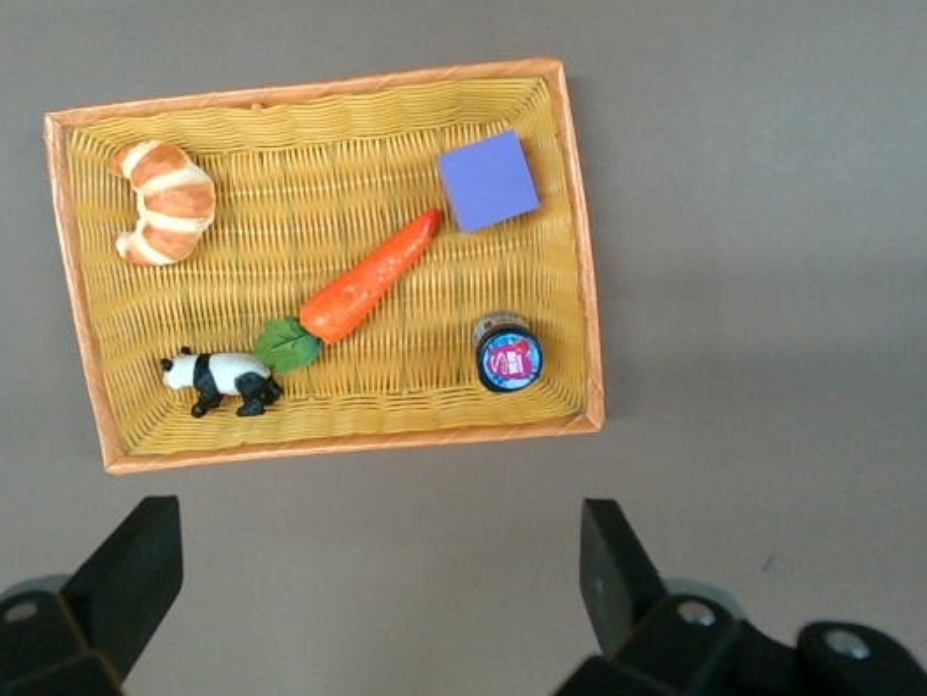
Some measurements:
Operator: How far from the tips of my gripper is the tray at pixel (322, 167)?
Robot: 43.7 centimeters.
Operator: To center the gripper on the orange carrot toy at pixel (290, 343), go left or right?
Robot: Left.
Operator: How far to the side of the end effector does the purple block at pixel (485, 176) lie?
Robot: Right: 5.6 centimeters.
Operator: Along the tool's pointing axis, how far past the tip is the purple block at pixel (485, 176)?
Robot: 35.0 centimeters.
Operator: Do you need to move left to be aligned with the golden-brown croissant at pixel (174, 190)? Write 1 for yes and 0 for no.
Robot: 1
Operator: How much farther forward along the gripper's pointing direction is the orange carrot toy at pixel (290, 343) than the fingertips?
Robot: 38.0 centimeters.
Operator: Approach-axis distance from fingertips to the golden-brown croissant at pixel (174, 190), please.
Robot: 36.5 centimeters.
